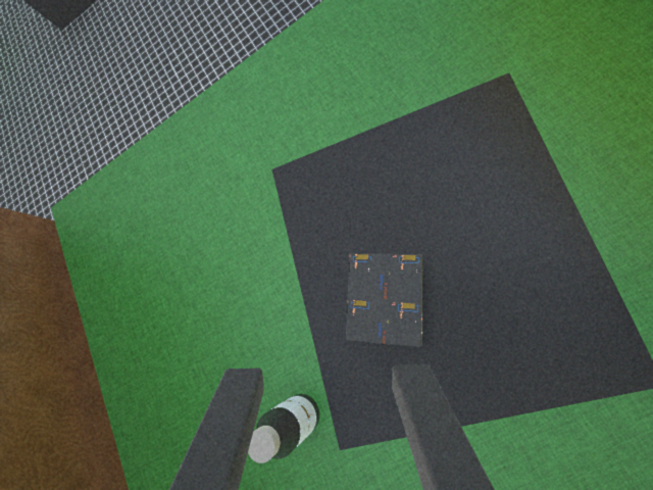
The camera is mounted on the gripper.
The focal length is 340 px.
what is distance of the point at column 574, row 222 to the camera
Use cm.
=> About 40 centimetres from the camera.
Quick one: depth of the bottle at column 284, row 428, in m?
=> I'd say 0.35 metres.
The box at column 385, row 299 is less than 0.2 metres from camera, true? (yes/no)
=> no
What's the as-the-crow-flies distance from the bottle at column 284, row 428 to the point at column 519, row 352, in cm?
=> That's roughly 28 centimetres.
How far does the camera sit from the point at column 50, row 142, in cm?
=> The point at column 50, row 142 sits about 168 centimetres away.
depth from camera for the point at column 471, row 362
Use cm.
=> I'd estimate 40 centimetres.
